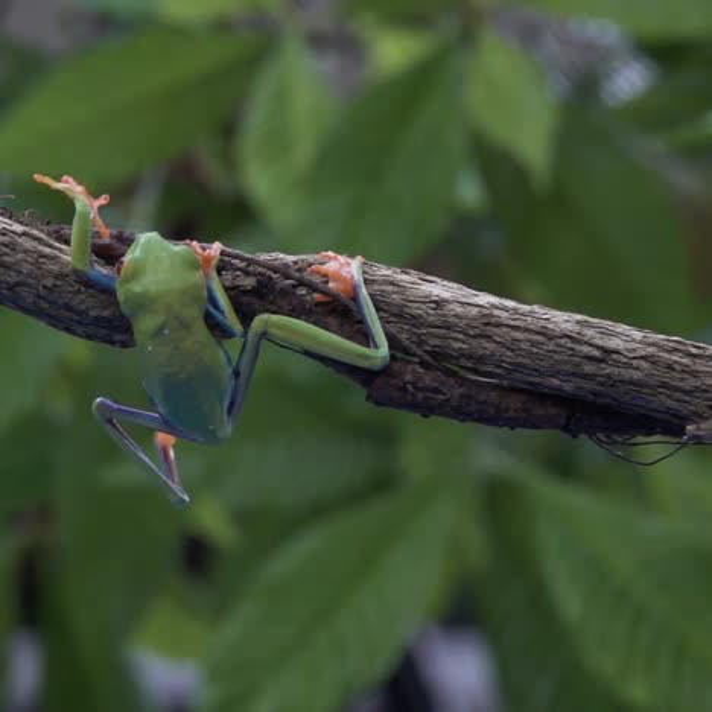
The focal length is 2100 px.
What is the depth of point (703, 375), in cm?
48.5
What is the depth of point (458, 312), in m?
0.488
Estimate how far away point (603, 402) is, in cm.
49.4
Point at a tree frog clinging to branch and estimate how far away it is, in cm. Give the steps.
Pixel: (187, 340)
Edges: (35, 178), (382, 367)
Span in pixels = sqrt((382 - 35)^2 + (367 - 178)^2) = 395 px
Real span ≈ 9.5 cm
Distance = focal length * real span / span in pixels = 2100 * 9.5 / 395 = 50.5 cm
